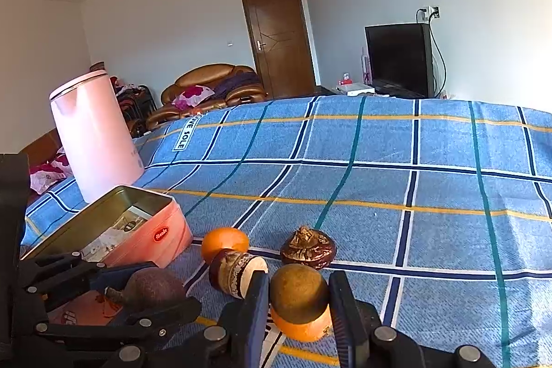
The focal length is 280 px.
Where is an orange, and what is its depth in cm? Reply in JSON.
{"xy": [219, 238], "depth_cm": 21.9}
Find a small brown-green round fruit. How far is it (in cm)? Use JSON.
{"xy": [299, 291], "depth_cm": 10.8}
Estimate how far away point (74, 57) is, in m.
2.82
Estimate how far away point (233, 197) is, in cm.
33.0
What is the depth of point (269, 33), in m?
3.76
